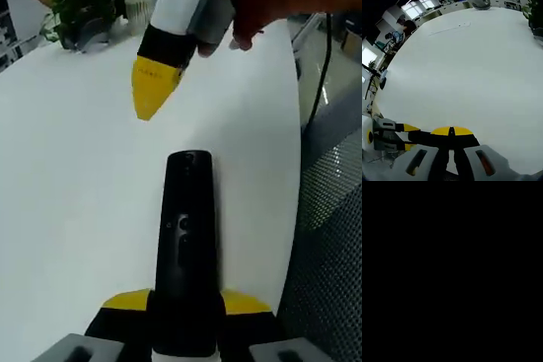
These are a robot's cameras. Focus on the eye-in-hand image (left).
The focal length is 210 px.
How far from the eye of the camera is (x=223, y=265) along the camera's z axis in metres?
0.129

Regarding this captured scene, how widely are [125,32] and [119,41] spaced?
94mm

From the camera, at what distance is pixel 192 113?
0.744ft

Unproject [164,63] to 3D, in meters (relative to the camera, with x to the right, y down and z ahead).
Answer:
(-0.010, -0.070, 0.110)

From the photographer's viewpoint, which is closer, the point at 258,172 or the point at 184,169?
the point at 184,169

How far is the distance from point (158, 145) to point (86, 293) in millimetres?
145

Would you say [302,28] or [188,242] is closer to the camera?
[188,242]

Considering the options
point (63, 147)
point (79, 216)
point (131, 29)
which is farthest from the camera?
point (131, 29)

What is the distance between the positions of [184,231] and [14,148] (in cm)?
27.2

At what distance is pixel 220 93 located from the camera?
0.253m

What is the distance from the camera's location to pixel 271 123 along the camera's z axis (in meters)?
0.213

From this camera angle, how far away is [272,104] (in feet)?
0.776

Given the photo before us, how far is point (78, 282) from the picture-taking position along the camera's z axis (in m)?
0.125

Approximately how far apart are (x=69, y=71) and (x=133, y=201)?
380 mm

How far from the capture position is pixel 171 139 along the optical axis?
203 millimetres

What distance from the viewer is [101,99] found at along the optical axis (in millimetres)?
263

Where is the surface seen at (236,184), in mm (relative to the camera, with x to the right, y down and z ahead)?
(45, 2, 168)

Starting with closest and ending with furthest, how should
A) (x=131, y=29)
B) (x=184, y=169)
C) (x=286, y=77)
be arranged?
(x=184, y=169), (x=286, y=77), (x=131, y=29)

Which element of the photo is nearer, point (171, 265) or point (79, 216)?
point (171, 265)

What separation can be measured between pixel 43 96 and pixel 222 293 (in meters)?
0.410

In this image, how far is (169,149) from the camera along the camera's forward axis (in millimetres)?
195

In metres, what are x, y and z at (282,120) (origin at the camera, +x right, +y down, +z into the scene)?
(0.117, -0.071, 0.215)
